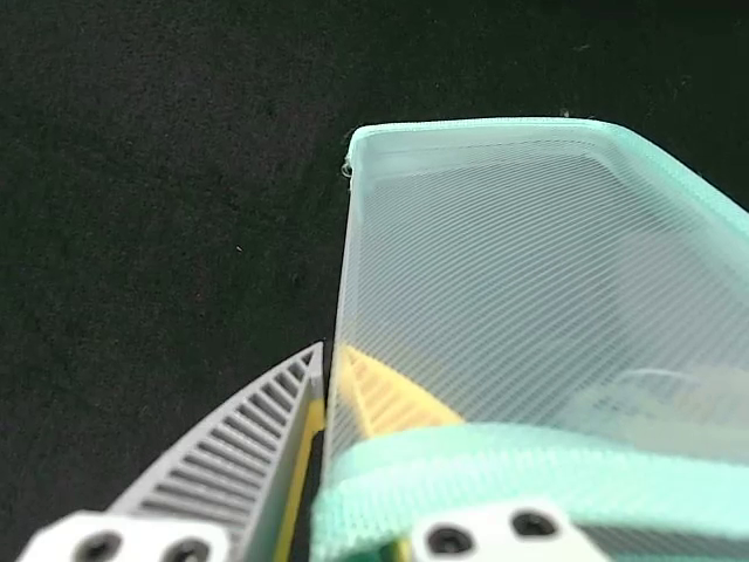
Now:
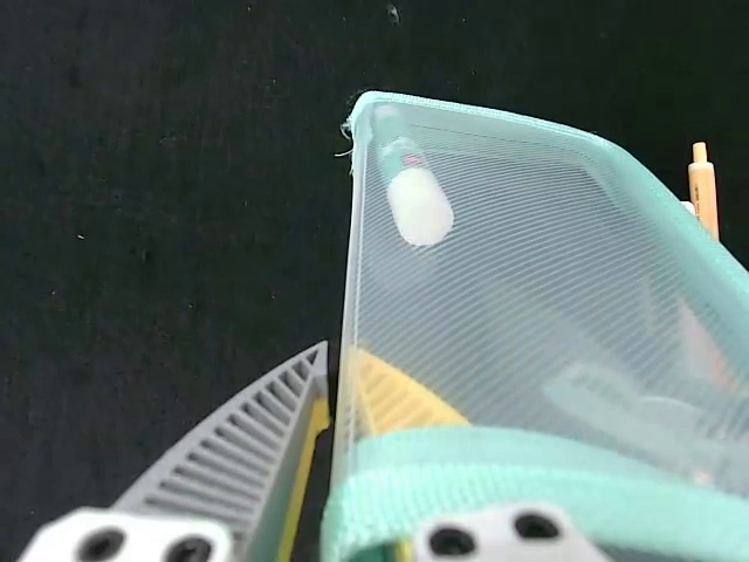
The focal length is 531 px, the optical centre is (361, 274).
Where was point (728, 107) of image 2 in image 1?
out of view
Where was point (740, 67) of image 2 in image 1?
out of view
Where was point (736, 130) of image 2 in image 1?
out of view
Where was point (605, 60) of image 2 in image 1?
out of view
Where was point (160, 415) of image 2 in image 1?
hidden
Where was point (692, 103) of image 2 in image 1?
out of view
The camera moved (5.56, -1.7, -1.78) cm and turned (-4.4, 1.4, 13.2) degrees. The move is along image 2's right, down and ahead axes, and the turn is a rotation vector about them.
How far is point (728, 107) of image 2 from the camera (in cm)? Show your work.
In image 1: out of view, so can't triangulate
Estimated depth ≈ 26.2 cm
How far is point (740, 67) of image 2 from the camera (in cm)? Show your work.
In image 1: out of view, so can't triangulate
Estimated depth ≈ 26.3 cm
